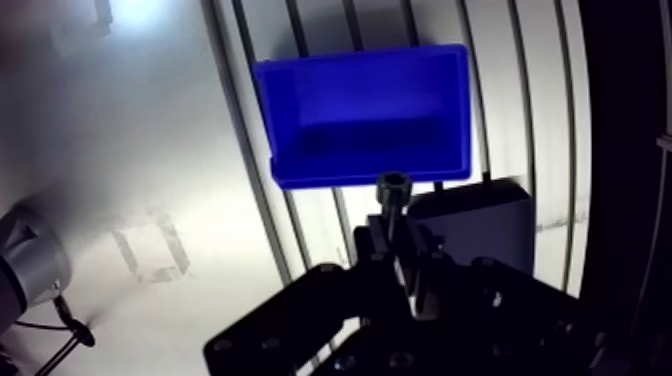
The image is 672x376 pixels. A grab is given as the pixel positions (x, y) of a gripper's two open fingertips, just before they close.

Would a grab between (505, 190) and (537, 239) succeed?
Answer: No

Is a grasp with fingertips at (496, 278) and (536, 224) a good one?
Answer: No

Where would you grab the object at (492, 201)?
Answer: [[494, 212], [519, 173]]

